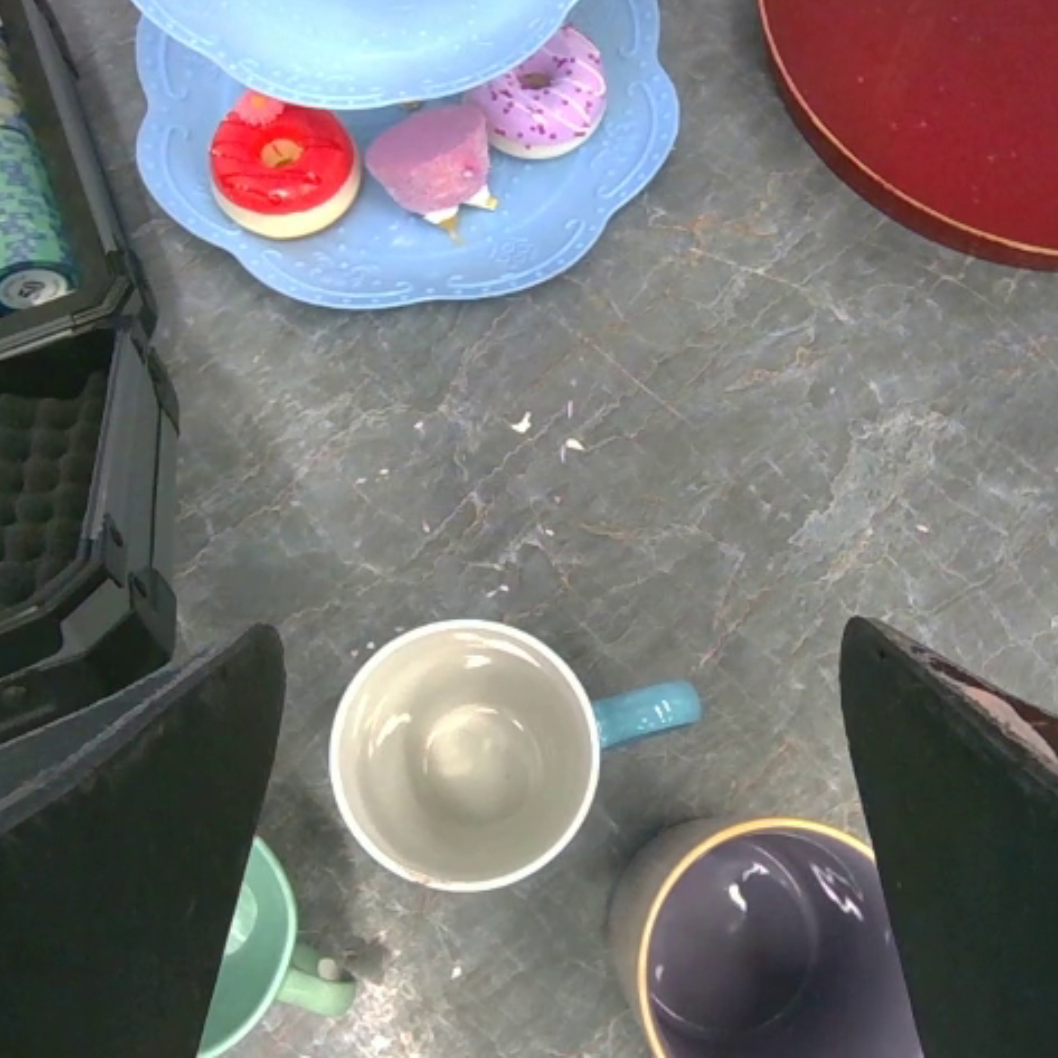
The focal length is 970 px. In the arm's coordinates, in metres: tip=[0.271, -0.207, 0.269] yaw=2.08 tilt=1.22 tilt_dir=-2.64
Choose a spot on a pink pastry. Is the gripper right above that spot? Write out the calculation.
Pink pastry: at (544, 101)
Going straight down, the gripper lands at: (553, 775)
Offset right in the image ≈ -0.002 m
Offset up in the image ≈ 0.300 m
Image right, in the arm's axes = (cos(yaw), sin(yaw)) = (cos(2.08), sin(2.08)) = (-0.487, 0.873)
Image up, in the arm's axes = (-sin(yaw), cos(yaw)) = (-0.873, -0.487)
Move = offset right · image right + offset up · image up = -0.002 · (-0.487, 0.873) + 0.300 · (-0.873, -0.487) = (-0.261, -0.148) m
Target = tip + move = (0.271, -0.207) + (-0.261, -0.148) = (0.010, -0.355) m
Distance to move = √((-0.261)² + (-0.148)²) = 0.300 m
Lined up (within 0.02 m)? 0.300 ≥ 0.02, so no
